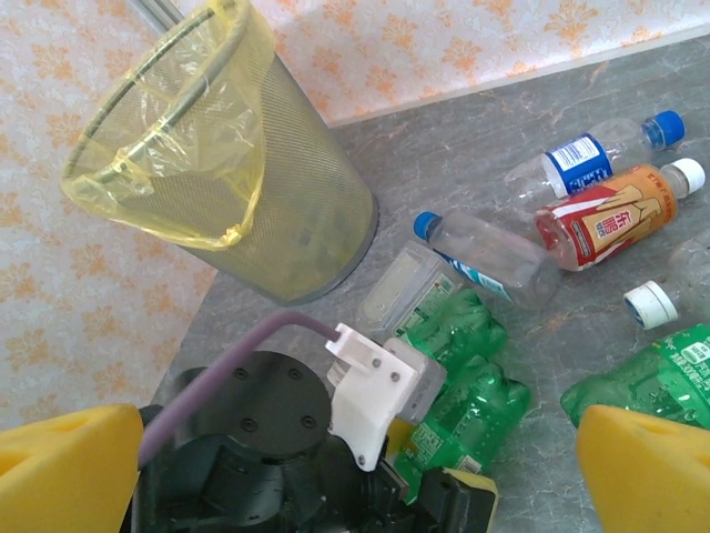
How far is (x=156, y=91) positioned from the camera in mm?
546

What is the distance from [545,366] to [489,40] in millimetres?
448

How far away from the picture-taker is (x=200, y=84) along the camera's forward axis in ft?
1.141

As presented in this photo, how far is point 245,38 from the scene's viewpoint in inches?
14.92

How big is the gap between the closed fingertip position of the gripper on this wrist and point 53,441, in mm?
56

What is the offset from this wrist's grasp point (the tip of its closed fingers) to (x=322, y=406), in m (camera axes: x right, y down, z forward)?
(-0.018, 0.032, 0.110)

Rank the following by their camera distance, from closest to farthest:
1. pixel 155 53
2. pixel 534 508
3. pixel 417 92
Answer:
pixel 534 508 → pixel 155 53 → pixel 417 92

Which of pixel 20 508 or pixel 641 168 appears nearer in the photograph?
pixel 20 508

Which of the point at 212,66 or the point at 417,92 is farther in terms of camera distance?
the point at 417,92

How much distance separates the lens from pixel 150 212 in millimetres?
392

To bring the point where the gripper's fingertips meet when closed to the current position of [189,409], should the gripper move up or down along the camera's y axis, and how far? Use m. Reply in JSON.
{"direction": "down", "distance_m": 0.023}

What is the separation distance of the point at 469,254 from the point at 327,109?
0.510 metres

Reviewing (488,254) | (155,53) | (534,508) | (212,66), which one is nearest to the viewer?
(534,508)

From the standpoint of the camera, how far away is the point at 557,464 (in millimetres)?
320

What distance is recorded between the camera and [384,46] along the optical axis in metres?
0.646

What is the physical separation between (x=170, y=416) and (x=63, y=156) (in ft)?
1.994

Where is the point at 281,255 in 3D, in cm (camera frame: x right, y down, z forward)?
(-8.7, -0.8, 48.2)

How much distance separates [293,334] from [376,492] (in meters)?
0.310

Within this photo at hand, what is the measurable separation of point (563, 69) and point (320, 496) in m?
0.562

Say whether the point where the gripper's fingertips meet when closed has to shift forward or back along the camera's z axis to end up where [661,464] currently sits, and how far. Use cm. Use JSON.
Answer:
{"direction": "back", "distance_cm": 2.4}

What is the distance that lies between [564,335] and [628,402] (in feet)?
0.322

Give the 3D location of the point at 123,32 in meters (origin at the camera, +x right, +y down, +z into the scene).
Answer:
(-0.373, -0.364, 0.680)

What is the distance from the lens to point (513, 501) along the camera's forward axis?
0.323 m

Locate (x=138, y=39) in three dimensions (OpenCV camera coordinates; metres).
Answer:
(-0.359, -0.363, 0.697)

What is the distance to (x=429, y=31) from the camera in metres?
0.603

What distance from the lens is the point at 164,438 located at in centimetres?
16.4

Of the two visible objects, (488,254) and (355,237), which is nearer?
(488,254)
